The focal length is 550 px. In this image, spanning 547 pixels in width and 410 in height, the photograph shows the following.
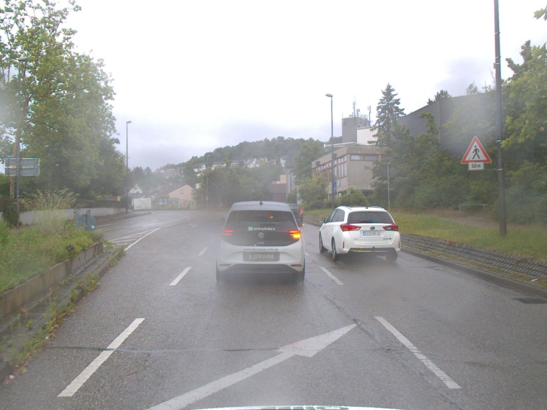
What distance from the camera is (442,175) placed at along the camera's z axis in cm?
4436

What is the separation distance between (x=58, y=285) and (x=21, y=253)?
128 cm

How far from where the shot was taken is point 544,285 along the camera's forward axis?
9811mm

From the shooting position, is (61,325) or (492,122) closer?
(61,325)

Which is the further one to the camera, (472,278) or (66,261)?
(472,278)

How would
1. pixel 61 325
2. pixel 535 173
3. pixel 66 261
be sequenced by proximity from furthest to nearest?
1. pixel 535 173
2. pixel 66 261
3. pixel 61 325

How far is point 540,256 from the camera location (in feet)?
36.8

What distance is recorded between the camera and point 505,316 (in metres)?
7.64

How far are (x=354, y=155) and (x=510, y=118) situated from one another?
171ft

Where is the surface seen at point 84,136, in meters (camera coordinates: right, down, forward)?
(-12.56, -4.36, 36.66)

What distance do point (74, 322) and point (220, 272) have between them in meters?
3.47

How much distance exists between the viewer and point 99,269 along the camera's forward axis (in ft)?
38.4

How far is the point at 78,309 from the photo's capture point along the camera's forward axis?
7.87 meters

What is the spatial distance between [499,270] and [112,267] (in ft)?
28.7

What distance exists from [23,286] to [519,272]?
919cm

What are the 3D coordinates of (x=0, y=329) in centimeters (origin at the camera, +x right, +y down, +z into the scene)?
(-294, 127, 597)

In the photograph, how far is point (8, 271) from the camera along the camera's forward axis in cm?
729

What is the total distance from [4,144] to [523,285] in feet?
150

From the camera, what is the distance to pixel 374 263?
14.2 metres

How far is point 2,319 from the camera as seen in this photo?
6158 millimetres

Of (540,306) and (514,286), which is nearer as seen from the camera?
(540,306)

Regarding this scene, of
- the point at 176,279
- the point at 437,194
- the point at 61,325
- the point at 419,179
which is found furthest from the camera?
the point at 419,179

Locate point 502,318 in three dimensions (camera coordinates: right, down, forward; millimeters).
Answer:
(3105, 1472, 7475)
